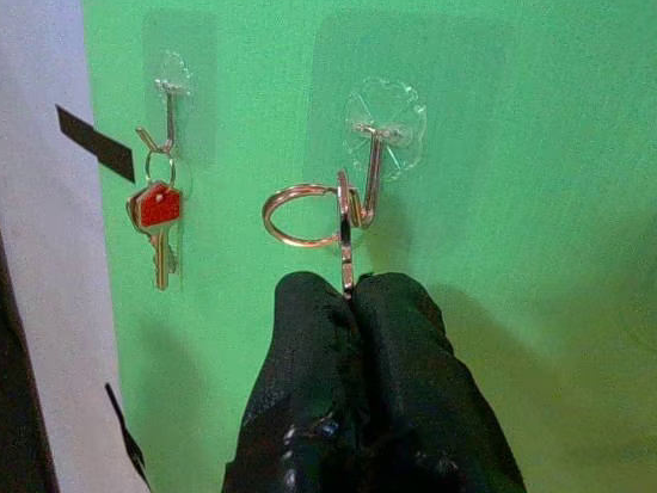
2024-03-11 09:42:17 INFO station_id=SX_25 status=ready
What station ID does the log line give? The log line gives the station ID as SX_25.
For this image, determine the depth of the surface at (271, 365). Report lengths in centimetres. 6.9
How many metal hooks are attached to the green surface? Two hooks.
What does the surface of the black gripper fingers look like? The black fingers look dark and wrinkled, with a few shiny spots.
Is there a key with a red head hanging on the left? Yes, there is.
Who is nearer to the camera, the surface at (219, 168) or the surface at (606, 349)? surface at (606, 349)
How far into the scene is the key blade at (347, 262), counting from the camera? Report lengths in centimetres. 12.2
